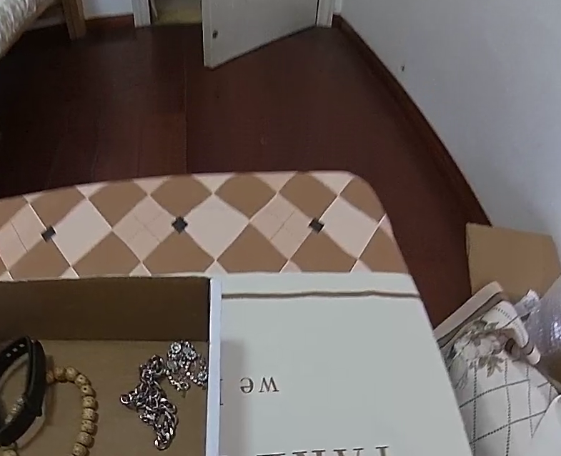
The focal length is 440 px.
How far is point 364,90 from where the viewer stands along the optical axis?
1.586m

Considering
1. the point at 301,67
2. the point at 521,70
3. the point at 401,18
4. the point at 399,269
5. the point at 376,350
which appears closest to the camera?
the point at 376,350

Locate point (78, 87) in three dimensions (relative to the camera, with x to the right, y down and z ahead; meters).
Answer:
(-0.696, -0.552, 1.448)

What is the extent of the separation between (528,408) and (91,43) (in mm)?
2026

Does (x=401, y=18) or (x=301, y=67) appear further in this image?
(x=301, y=67)

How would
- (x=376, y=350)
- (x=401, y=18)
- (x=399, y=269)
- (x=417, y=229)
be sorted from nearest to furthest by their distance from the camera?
(x=376, y=350) → (x=399, y=269) → (x=417, y=229) → (x=401, y=18)

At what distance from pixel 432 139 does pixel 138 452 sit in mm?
1278

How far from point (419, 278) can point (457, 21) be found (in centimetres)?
73.6

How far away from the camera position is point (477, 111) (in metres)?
1.060

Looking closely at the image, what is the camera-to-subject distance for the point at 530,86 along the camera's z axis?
833 millimetres

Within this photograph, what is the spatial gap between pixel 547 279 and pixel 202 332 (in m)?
0.701

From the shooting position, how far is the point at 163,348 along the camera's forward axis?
29.2 centimetres

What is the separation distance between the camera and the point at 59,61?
1.624 metres

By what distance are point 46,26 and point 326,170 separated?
1568 mm

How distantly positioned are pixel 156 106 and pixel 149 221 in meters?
1.093

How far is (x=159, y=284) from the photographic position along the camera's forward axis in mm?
255

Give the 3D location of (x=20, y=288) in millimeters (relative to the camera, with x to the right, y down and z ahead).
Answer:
(-162, 32, 241)

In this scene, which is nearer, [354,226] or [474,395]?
[354,226]

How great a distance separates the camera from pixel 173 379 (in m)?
0.275

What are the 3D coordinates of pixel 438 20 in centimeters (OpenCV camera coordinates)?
(49.0, -64.7, 117.4)

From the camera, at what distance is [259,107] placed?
4.592 feet

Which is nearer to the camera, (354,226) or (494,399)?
(354,226)

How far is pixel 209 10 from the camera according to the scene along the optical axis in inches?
55.58
